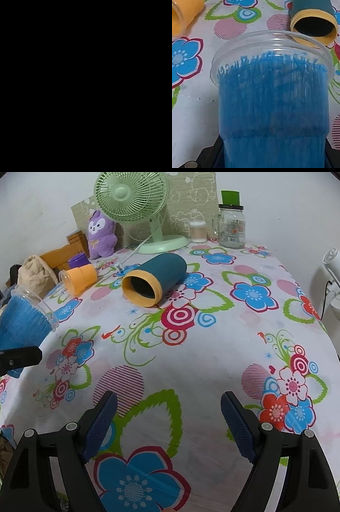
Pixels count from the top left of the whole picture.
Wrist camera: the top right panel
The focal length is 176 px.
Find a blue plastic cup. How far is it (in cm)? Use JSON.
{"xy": [271, 121], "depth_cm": 7.9}
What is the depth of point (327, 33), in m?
0.247
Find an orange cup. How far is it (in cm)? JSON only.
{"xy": [180, 11], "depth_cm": 20.9}
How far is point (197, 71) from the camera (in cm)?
21.9
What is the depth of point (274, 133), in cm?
7.8
